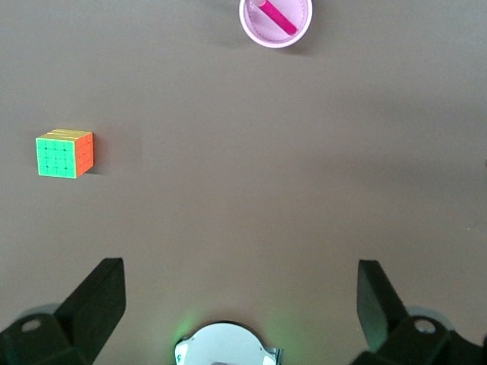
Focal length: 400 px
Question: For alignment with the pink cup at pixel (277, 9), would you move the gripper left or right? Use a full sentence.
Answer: To line up with the pink cup at pixel (277, 9), the gripper must shift right.

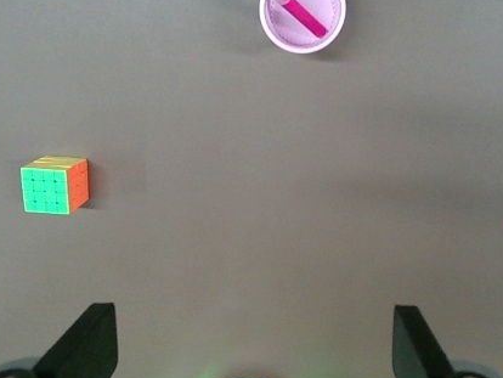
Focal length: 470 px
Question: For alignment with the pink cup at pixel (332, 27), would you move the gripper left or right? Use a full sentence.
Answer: To line up with the pink cup at pixel (332, 27), the gripper must shift right.

